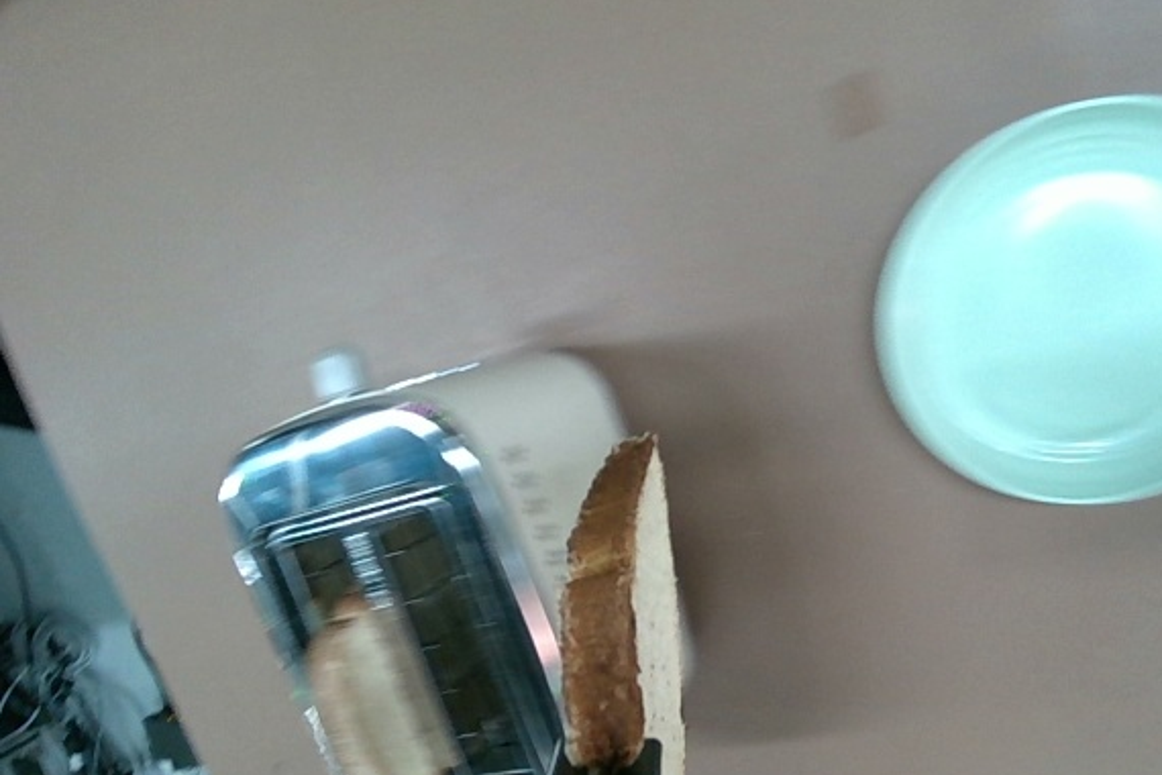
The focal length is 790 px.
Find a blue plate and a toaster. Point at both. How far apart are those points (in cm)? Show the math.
Blue plate: at (1089, 329), depth ≈ 41.0 cm
Toaster: at (423, 496), depth ≈ 34.5 cm
Offset across the image ≈ 33.9 cm
Depth offset = 41.0 - 34.5 = 6.5 cm
Distance = √(offset across the image² + depth offset²) = √(33.9² + 6.5²) = 34.5 cm
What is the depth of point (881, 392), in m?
0.456
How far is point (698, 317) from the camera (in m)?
0.474
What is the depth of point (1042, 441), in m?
0.429
